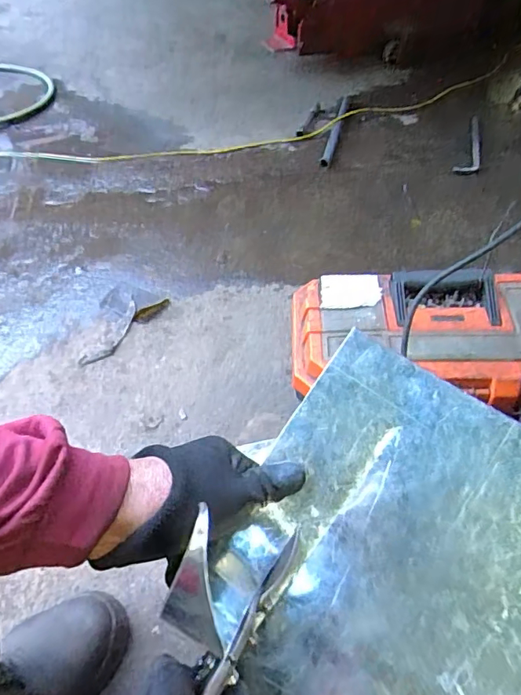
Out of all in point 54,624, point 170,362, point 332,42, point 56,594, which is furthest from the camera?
point 332,42

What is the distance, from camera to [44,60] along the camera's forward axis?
5.540 ft

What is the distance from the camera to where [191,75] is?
5.413 ft

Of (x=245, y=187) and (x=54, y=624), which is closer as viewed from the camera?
(x=54, y=624)

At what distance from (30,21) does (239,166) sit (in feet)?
4.470

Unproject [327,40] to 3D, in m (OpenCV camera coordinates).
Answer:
(0.197, -0.900, 1.506)

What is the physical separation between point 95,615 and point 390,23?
169.0 cm

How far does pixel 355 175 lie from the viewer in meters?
1.230

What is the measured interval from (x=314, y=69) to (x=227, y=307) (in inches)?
38.36

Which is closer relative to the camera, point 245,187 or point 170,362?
point 170,362

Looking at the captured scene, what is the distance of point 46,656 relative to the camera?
0.542m

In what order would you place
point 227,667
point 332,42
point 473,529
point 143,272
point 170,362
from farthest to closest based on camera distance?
point 332,42, point 143,272, point 170,362, point 473,529, point 227,667

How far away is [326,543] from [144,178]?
1112 millimetres

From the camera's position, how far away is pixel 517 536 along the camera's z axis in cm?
34.2

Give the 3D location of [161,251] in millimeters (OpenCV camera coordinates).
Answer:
(-212, -205, 1098)

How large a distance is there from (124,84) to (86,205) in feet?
2.173

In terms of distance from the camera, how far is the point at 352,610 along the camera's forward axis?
35.2 centimetres

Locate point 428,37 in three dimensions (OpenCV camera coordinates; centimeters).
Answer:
(51.4, -95.3, 157.7)

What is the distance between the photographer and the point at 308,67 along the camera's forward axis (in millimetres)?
1544

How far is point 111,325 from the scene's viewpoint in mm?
949

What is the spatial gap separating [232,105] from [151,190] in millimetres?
482

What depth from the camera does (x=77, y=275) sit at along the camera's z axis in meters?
1.043

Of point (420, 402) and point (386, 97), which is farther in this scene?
point (386, 97)
